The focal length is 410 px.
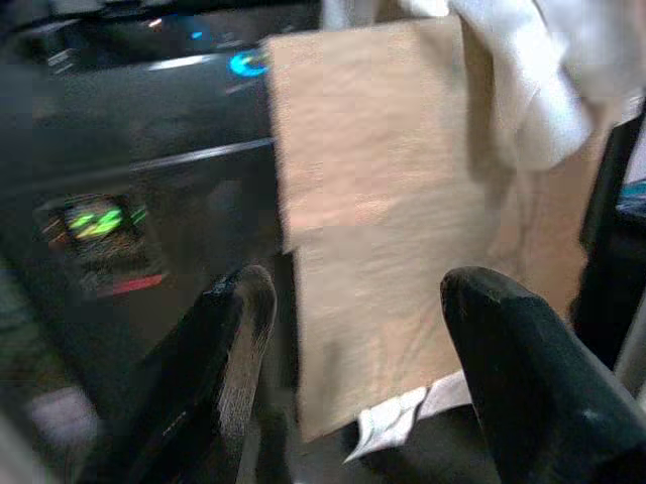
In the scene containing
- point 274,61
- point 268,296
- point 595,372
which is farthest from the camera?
point 274,61

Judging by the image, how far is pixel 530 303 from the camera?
0.072 m

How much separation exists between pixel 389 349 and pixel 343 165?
0.492 ft

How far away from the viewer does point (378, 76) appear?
0.728 ft

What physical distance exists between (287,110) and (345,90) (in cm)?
3.4

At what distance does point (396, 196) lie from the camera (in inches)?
9.84

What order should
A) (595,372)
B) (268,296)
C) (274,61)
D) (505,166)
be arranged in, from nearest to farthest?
(595,372)
(268,296)
(274,61)
(505,166)

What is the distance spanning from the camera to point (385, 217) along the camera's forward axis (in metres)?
0.254

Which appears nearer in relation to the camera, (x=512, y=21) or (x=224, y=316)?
(x=224, y=316)

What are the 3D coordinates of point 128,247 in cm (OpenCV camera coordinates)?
(-11.2, 0.2, 22.9)

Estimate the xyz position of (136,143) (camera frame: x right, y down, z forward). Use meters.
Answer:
(-0.098, -0.052, 0.210)

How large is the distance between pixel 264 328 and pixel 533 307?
5.7 cm

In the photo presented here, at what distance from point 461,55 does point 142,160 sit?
0.602 ft

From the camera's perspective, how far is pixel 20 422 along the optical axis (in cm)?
23.6

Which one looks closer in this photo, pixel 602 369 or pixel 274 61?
pixel 602 369

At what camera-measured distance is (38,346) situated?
9.65 inches

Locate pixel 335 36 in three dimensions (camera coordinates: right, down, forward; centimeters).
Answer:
(0.4, -10.5, 20.6)

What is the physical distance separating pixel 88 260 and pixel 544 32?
11.27 inches

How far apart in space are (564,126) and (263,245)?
7.62 inches

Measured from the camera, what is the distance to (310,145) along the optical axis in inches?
8.75

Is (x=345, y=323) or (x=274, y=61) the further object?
(x=345, y=323)

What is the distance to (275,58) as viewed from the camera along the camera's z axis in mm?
202

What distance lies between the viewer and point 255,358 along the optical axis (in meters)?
0.085
